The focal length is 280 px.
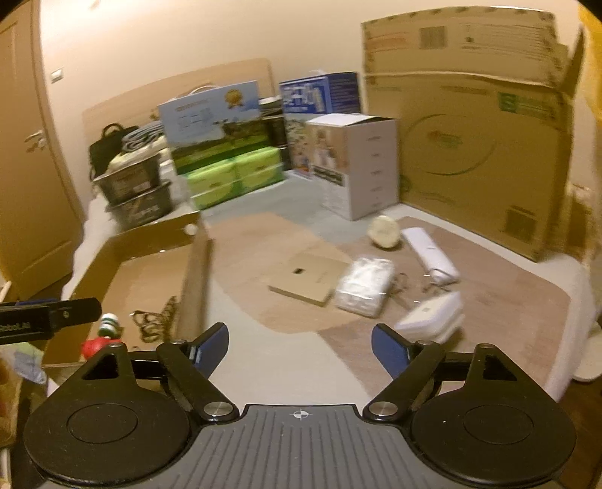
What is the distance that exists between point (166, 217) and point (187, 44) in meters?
1.489

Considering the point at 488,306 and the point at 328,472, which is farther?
the point at 488,306

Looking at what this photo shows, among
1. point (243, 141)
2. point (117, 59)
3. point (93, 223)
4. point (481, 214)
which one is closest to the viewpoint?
point (481, 214)

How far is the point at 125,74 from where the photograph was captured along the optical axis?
120.9 centimetres

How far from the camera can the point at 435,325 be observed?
23.7 cm

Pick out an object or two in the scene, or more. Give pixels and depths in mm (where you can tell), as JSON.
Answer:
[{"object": "white square case", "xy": [432, 314], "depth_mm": 250}, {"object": "white tube", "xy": [430, 253], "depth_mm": 382}, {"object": "flat tan box", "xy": [306, 280], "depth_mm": 384}, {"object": "clear wrapped packet", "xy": [362, 287]}]

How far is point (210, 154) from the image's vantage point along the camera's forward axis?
0.683m

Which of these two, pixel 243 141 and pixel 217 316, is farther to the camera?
pixel 243 141

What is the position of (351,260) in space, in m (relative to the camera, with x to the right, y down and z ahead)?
(0.078, 0.001, 0.423)

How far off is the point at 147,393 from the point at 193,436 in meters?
0.018

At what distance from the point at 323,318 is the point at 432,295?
14.6cm

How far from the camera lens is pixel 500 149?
1.045 ft

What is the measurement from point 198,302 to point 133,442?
33.8cm

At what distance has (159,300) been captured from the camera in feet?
1.314

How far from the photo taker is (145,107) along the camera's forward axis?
1343mm

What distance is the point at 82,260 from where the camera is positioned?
1.948 ft

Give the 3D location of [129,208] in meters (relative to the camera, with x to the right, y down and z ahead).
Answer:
(-0.452, -0.135, 0.638)

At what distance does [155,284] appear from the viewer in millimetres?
437
